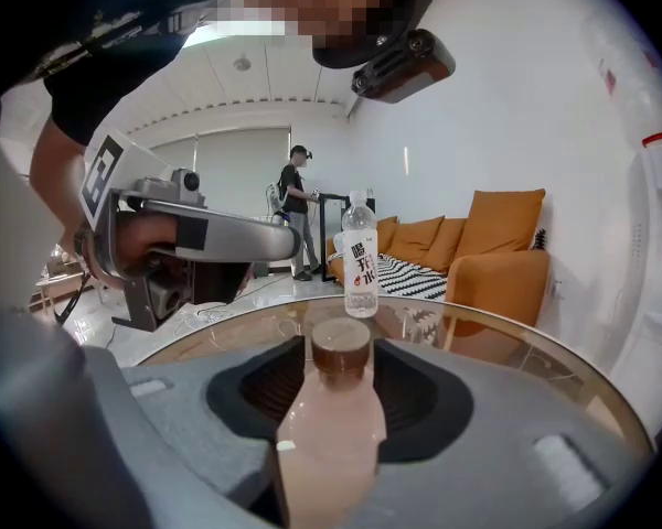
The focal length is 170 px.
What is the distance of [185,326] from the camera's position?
100.7 cm

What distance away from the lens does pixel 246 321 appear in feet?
1.007

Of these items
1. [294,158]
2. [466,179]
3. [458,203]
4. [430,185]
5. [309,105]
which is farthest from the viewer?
[309,105]

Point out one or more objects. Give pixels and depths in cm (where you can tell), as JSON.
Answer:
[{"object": "clear water bottle", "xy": [359, 259]}, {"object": "small container", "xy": [326, 420]}, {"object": "person", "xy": [298, 211], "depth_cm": 207.4}, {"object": "round glass table", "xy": [510, 333]}, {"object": "brown cap", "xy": [340, 349]}]

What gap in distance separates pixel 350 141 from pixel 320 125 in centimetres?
63.3

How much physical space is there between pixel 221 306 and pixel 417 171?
223.0cm

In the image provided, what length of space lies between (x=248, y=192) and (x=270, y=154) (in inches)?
31.10

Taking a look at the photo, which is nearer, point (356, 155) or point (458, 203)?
point (458, 203)

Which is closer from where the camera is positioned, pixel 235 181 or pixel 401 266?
pixel 401 266

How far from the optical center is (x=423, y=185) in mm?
1228

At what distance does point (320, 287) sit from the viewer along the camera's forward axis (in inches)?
78.24

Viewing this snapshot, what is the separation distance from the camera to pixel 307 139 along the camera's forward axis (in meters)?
2.486

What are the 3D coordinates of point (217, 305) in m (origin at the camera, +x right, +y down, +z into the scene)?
(-1.103, 0.414, 1.433)

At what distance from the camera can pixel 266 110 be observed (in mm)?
2106

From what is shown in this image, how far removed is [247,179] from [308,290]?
225.7 cm

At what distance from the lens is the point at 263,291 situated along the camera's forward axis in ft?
6.292

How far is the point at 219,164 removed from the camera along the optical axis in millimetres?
2381

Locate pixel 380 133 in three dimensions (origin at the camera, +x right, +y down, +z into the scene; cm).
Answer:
(62.5, -166.8, 172.0)
